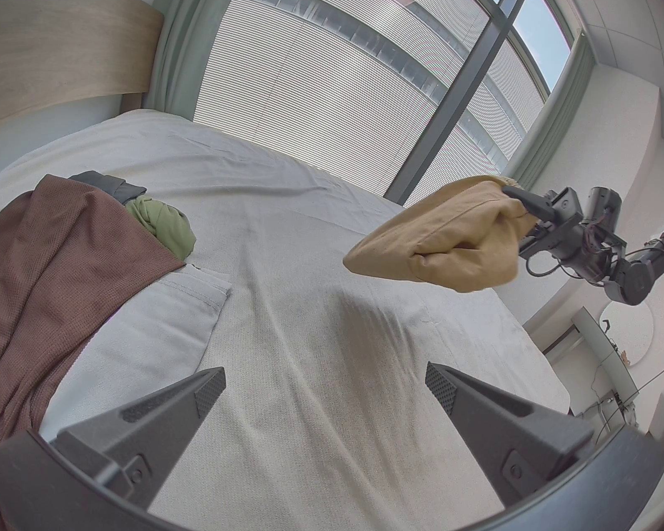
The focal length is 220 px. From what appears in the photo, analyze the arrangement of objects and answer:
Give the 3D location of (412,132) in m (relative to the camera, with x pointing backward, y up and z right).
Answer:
(-1.234, 0.869, 0.535)

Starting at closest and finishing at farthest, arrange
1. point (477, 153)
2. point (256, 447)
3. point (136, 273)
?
point (256, 447) → point (136, 273) → point (477, 153)

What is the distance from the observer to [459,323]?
514 mm

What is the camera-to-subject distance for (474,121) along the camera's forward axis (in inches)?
44.90

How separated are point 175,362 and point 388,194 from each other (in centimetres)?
153.6

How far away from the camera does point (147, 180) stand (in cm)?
33.2

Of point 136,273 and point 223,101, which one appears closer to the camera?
point 136,273

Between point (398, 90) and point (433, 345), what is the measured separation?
1.367 m

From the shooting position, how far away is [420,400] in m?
0.286

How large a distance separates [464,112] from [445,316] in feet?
4.588

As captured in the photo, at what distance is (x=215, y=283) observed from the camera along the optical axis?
24.9 cm

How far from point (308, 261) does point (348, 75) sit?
45.18 inches

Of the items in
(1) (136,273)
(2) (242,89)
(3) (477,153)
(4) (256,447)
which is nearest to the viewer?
(4) (256,447)

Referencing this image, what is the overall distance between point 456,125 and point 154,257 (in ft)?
5.475

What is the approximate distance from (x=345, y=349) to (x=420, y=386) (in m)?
0.145

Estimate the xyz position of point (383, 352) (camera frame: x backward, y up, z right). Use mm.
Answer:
(-329, -140, 84)

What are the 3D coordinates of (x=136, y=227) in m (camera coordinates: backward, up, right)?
(-0.203, 0.047, -0.242)

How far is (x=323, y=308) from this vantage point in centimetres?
33.8

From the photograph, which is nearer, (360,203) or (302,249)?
(302,249)

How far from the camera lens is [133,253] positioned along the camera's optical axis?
7.40 inches

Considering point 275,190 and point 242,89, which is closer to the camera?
point 275,190

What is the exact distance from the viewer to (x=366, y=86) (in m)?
0.981

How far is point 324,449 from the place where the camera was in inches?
7.14
